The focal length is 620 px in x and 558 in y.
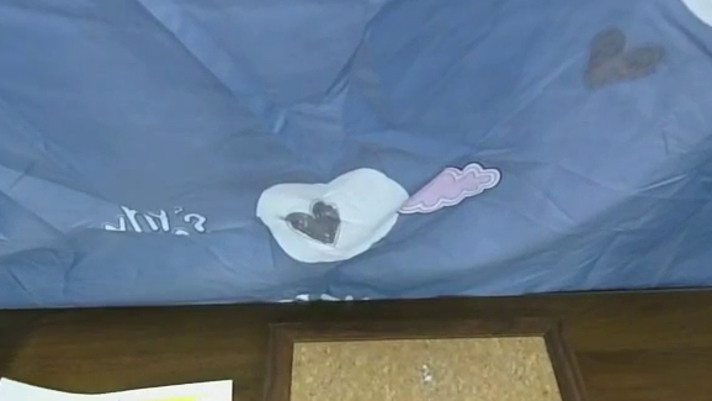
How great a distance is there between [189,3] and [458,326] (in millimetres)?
425

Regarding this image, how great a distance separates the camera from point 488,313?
24.77 inches

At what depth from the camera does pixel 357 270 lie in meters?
0.616

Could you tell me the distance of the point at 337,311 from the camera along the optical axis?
2.109 ft

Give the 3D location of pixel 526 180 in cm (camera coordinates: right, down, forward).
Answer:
(14.7, -1.8, 53.3)

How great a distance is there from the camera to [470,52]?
16.15 inches

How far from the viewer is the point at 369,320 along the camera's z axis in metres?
0.630

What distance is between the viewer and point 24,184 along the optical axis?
439 millimetres

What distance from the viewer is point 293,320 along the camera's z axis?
2.048 ft

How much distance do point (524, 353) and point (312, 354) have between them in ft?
0.682

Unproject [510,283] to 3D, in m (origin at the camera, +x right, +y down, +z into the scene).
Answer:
(0.163, 0.097, 0.636)

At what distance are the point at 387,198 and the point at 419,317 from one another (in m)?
0.201

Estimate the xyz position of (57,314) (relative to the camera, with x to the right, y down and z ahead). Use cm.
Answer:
(-31.2, 13.5, 65.3)

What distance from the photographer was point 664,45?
1.460ft

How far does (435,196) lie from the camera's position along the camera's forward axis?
525mm
